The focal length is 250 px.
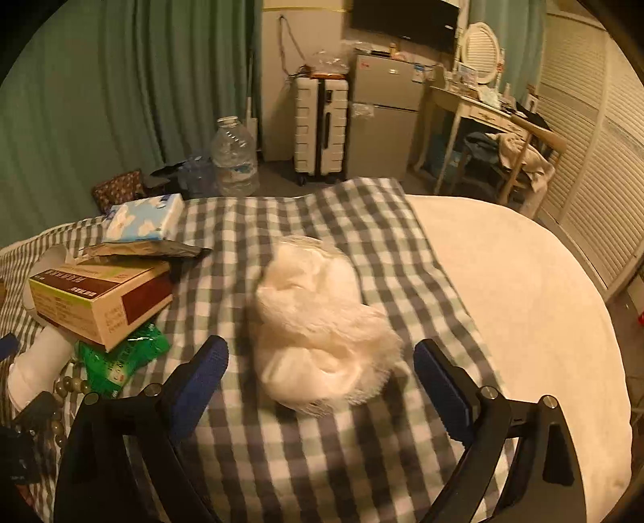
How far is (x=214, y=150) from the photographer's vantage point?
1.051 m

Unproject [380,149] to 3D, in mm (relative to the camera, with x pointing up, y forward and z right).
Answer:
(662, 1230, 323)

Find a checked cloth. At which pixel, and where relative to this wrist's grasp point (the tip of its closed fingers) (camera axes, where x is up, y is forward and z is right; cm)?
(282, 463), offset (-5.4, -4.0, -2.0)

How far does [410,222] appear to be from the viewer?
7.39 inches

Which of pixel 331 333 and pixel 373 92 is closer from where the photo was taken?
pixel 331 333

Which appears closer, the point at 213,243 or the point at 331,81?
the point at 213,243

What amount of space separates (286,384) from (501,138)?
1.379 m

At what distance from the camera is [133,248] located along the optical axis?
11.4 cm

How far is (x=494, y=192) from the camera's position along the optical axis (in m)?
1.449

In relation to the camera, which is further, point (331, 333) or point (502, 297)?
point (502, 297)

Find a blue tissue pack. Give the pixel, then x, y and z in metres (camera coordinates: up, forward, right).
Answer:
(145, 219), at (0.040, 0.160, -0.142)

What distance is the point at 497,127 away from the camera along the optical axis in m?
1.013

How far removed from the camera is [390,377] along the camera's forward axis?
0.118m

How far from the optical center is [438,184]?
1375 millimetres

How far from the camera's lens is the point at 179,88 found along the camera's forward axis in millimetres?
1101

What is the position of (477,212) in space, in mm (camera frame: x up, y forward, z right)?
(62, 225, 168)

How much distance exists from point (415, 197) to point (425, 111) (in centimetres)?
156.8

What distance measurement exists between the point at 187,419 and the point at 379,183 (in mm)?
212

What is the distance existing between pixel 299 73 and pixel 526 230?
1440 millimetres
